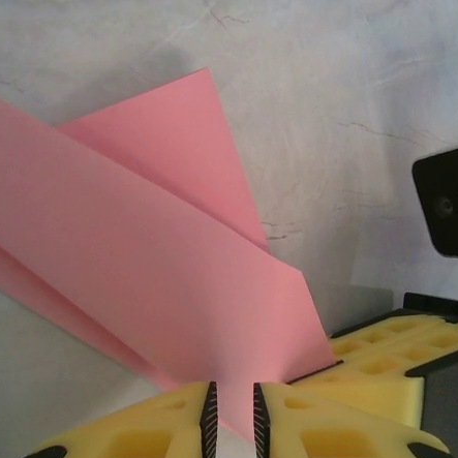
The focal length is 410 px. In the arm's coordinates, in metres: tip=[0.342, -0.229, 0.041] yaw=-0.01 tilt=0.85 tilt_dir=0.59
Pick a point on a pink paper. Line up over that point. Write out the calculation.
Pink paper: at (186, 289)
Spot straight below the gripper: (193, 386)
Offset right in the image ≈ -0.003 m
Offset up in the image ≈ 0.025 m
Image right, in the arm's axes = (cos(yaw), sin(yaw)) = (cos(-0.01), sin(-0.01)) = (1.000, -0.010)
Image up, in the arm's axes = (-sin(yaw), cos(yaw)) = (0.010, 1.000)
Move = offset right · image right + offset up · image up = -0.003 · (1.000, -0.010) + 0.025 · (0.010, 1.000) = (-0.003, 0.025) m
New position = tip + move = (0.342, -0.229) + (-0.003, 0.025) = (0.339, -0.204) m
Distance to move = √((-0.003)² + 0.025²) = 0.025 m
Lined up already (within 0.02 m)? 0.025 ≥ 0.02, so no
